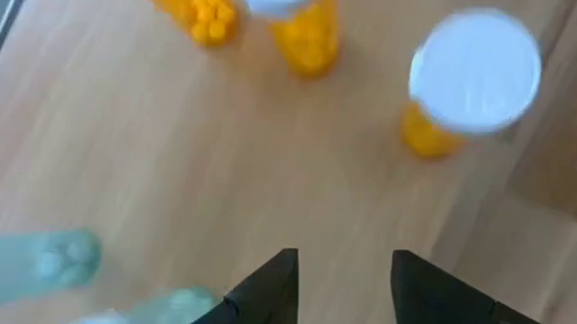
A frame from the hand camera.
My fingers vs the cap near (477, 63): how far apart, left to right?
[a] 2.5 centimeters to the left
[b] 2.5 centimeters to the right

b

